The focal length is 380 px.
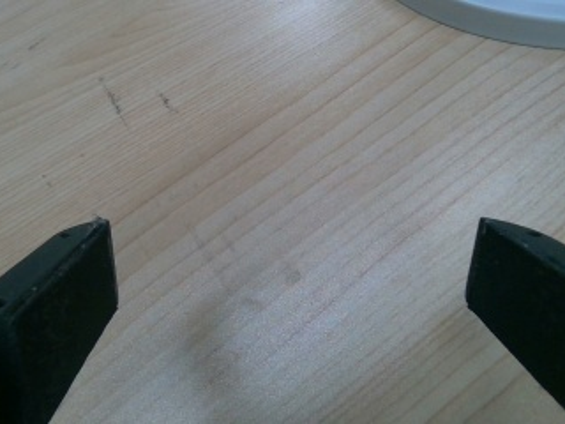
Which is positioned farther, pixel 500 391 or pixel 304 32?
pixel 304 32

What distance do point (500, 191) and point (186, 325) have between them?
4.71 inches

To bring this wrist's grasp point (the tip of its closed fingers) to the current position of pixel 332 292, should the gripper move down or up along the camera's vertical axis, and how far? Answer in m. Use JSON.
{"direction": "down", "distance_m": 0.020}

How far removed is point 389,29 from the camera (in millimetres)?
181

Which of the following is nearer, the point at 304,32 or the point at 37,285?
the point at 37,285

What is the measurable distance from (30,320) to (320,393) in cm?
8.8

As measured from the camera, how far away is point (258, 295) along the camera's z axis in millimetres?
133

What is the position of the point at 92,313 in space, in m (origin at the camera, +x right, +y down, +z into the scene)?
(-0.042, 0.022, 0.080)

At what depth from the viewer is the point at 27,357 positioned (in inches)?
2.29

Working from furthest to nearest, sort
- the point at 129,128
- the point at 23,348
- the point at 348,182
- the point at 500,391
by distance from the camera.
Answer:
the point at 129,128
the point at 348,182
the point at 500,391
the point at 23,348

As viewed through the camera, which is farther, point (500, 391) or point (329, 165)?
point (329, 165)

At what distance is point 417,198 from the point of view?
0.469ft

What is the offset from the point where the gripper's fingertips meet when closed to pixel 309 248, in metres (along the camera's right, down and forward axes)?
(0.010, 0.005, 0.025)

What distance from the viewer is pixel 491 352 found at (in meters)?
0.12

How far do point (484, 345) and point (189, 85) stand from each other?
0.16 metres

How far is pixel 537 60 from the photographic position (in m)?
0.16

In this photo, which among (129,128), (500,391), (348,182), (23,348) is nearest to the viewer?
(23,348)

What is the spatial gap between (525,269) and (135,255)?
0.403ft

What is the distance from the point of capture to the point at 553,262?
76 millimetres

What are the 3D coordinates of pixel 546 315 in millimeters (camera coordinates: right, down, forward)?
(50, 20, 77)

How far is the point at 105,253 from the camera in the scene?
0.09 m

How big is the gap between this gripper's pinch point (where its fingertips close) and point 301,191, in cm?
3.9

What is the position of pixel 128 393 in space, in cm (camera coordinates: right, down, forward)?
(-5.1, 6.0, 12.2)

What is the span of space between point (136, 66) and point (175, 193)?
8.0cm

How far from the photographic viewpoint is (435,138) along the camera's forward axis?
0.15 metres

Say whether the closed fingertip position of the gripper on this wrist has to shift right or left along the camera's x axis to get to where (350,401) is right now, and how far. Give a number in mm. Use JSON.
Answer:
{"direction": "right", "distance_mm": 21}

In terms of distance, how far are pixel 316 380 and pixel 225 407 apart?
0.098 feet
